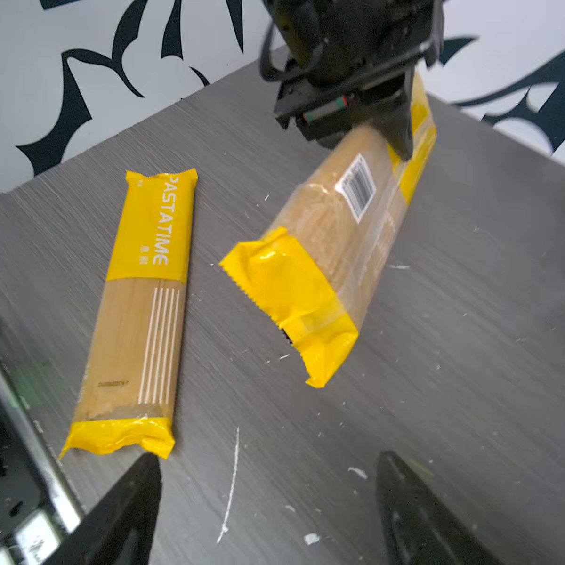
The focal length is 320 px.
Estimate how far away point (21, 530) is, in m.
0.24
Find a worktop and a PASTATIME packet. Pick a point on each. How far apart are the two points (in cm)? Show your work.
Worktop: at (523, 391), depth ≈ 30.4 cm
PASTATIME packet: at (147, 303), depth ≈ 31.5 cm
Difference across the image ≈ 37.4 cm
Depth difference = 31.5 − 30.4 = 1.1 cm
Distance = √(difference across the image² + depth difference²) = √(37.4² + 1.1²) = 37.4 cm
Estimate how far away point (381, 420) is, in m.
0.29
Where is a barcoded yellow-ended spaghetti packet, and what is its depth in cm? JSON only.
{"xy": [331, 235], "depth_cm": 16.5}
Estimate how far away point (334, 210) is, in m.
0.17
